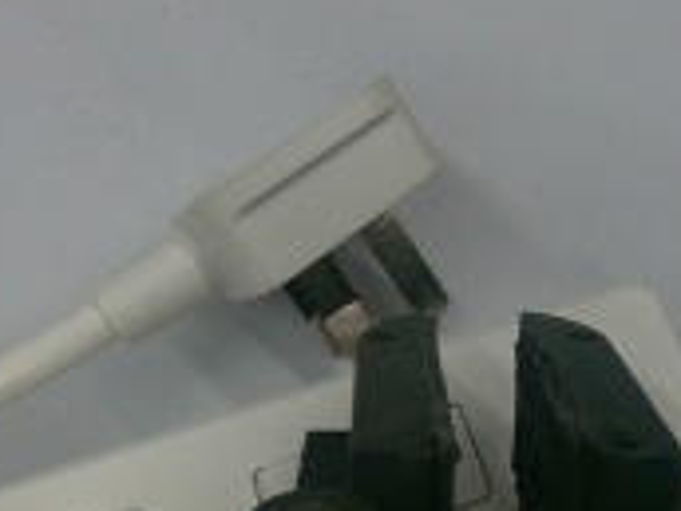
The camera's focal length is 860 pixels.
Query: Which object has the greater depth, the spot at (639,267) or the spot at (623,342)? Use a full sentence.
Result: Of the spot at (639,267) and the spot at (623,342), the one with the larger depth is the spot at (639,267).
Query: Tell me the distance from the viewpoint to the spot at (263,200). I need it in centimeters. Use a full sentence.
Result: From the look of it, the spot at (263,200) is 11.6 cm from the camera.
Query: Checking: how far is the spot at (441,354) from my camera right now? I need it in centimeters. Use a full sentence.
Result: From where the picture was taken, the spot at (441,354) is about 9.7 cm away.
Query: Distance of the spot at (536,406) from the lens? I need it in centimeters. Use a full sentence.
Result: The z-distance from the camera to the spot at (536,406) is 8.5 cm.
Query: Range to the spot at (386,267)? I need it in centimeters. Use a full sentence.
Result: In this image, the depth of the spot at (386,267) is roughly 13.5 cm.
